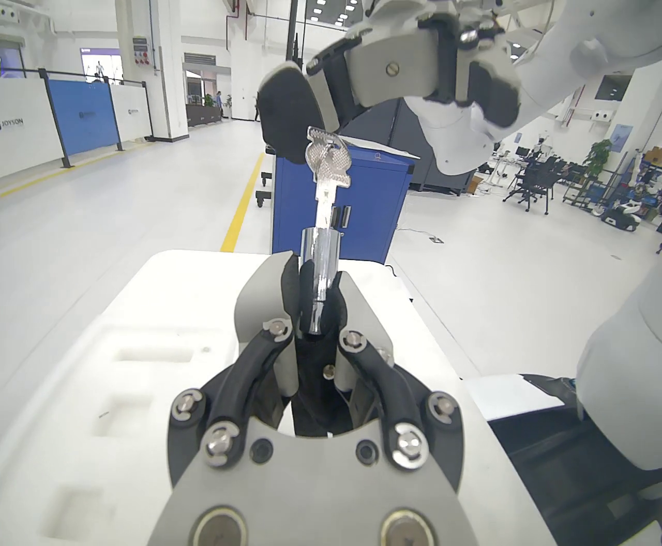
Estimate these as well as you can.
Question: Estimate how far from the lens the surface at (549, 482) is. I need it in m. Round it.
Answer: About 0.52 m from the camera.

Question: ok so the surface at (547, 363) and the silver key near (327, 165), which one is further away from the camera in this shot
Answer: Probably the surface at (547, 363).

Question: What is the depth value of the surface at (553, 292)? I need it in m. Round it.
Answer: Roughly 2.01 m from the viewpoint.

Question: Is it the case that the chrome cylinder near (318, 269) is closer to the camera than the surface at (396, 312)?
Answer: Yes.

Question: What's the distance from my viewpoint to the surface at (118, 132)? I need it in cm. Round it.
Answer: 395 cm.

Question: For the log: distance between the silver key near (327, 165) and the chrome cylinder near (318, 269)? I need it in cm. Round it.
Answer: About 6 cm.

